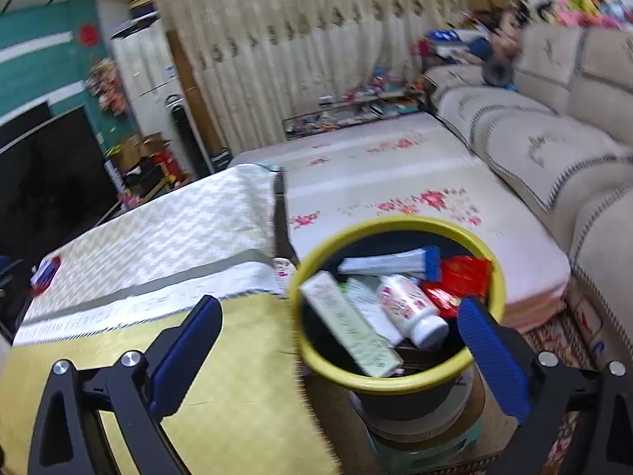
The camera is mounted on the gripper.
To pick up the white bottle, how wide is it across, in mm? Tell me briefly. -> The width of the white bottle is 46 mm.
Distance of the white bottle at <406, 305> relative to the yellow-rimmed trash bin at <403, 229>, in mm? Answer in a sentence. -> In the real scene, the yellow-rimmed trash bin at <403, 229> and the white bottle at <406, 305> are separated by 115 mm, point to point.
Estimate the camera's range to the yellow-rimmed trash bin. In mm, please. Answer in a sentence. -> The photo places the yellow-rimmed trash bin at a depth of 372 mm.
